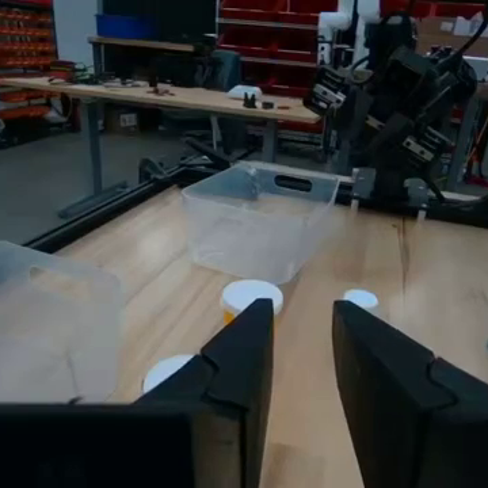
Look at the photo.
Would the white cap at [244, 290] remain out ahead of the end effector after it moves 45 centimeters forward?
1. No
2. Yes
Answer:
1.
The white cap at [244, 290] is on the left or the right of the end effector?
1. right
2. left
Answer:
2.
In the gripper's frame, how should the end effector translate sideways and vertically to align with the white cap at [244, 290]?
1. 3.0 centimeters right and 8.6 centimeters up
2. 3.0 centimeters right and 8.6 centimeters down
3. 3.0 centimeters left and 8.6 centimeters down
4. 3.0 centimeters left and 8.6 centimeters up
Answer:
3.
